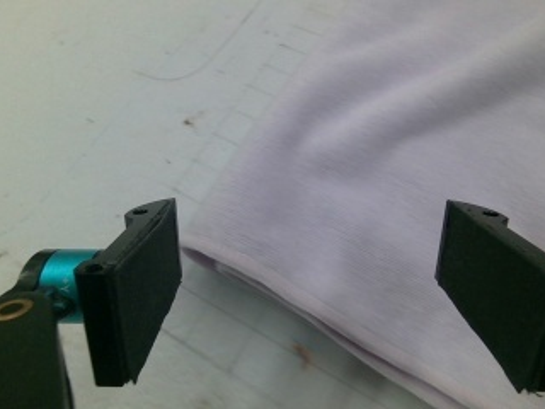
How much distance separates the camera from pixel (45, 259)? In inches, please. Roughly 3.1in from the viewpoint.
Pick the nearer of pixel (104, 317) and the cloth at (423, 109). Pixel (104, 317) is closer to the camera.
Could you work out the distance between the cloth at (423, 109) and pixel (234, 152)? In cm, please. Somewhere around 11.0cm.
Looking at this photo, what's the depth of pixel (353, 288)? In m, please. Its depth is about 0.169m.
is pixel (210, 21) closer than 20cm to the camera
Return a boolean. false
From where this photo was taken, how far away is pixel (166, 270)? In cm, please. Depth: 9.2cm.
